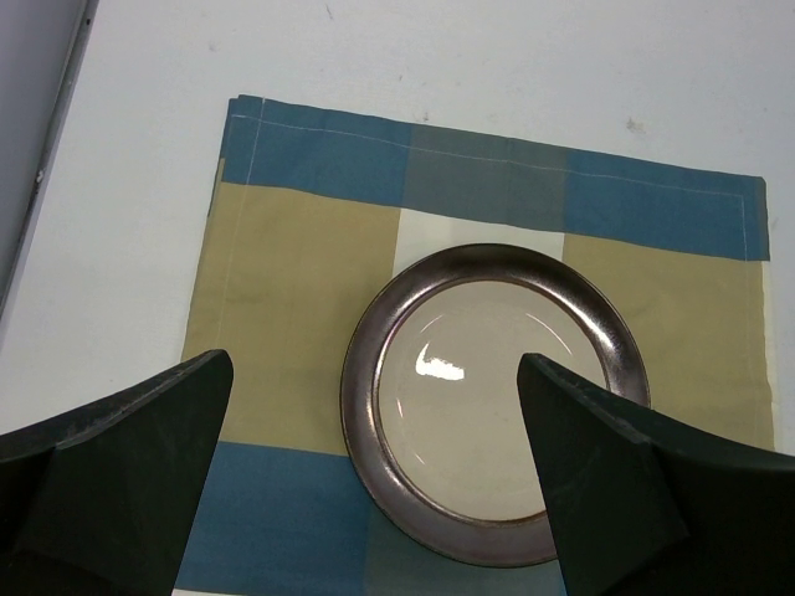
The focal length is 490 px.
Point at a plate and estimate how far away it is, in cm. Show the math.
Position in the image: (437, 441)
Edges: (401, 528), (563, 264)
Size in pixels = sqrt((563 - 401)^2 + (528 - 264)^2) = 310 px
True size: about 22.0 cm
Depth = focal length * true size / size in pixels = 490 * 22.0 / 310 = 34.8 cm
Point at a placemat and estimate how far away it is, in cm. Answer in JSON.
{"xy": [332, 199], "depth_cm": 38.5}
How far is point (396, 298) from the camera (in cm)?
34.8
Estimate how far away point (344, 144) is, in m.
0.397
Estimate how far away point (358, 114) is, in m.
0.405
